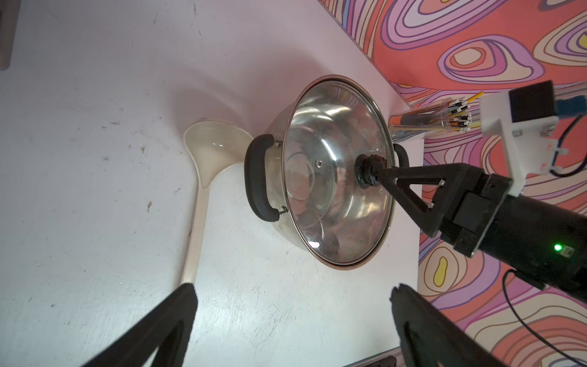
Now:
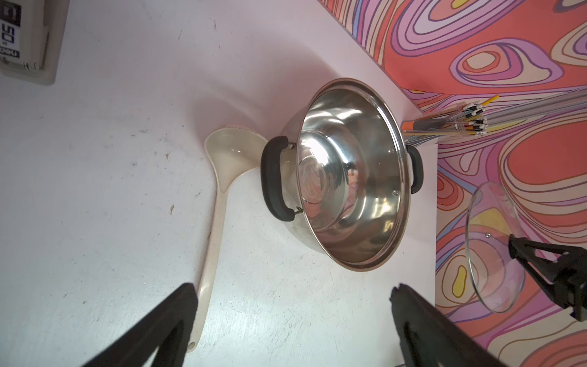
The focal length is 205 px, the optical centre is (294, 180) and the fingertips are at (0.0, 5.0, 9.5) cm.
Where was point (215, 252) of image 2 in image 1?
[196, 249]
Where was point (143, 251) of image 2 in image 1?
[118, 250]
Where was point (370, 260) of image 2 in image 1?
[356, 259]
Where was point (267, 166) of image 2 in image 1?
[250, 166]
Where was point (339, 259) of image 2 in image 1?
[325, 259]
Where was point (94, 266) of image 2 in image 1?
[62, 267]
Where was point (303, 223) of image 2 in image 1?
[289, 222]
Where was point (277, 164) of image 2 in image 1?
[261, 163]
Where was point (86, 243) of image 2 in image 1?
[53, 243]
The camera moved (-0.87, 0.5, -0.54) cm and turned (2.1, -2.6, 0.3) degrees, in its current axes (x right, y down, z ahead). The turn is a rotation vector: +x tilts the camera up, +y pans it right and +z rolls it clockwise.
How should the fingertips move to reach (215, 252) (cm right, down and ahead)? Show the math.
Same point in image 1: (196, 249)
Lens distortion: small
Without the rotation = (196, 249) rotated by (-2.1, 2.6, -0.3) degrees = (206, 256)
Shift in x = 206 - 215 = -9 px, too small to triangulate
Depth ≈ 27.8 cm
Right of the camera ≈ -10.7 cm
Down from the camera ≈ 9.1 cm
From the fingertips = (right, down, depth) - fingertips = (-10.7, 9.1, 27.8) - (0.0, 5.0, 9.5) = (-10.7, 4.1, 18.3) cm
Between the fingers? no
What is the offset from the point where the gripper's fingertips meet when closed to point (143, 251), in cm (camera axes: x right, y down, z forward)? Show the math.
Same point in image 1: (118, 250)
Lens distortion: small
Without the rotation = (118, 250) rotated by (-2.1, 2.6, -0.3) degrees = (132, 257)
Shift in x = 132 - 143 = -11 px
Pixels from centre = 132 - 294 = -162 px
Depth = (focal length × move right - pixels from centre × move ahead) / shift = (205 × (-0.87) - (-162) × (-0.54)) / (-11) = (-178.35 - 87.48) / (-11) = -265.83 / (-11) = 24.2 cm
Right of the camera ≈ -17.8 cm
Down from the camera ≈ 7.9 cm
From the fingertips = (right, down, depth) - fingertips = (-17.8, 7.9, 24.2) - (0.0, 5.0, 9.5) = (-17.8, 2.9, 14.7) cm
Between the fingers? no
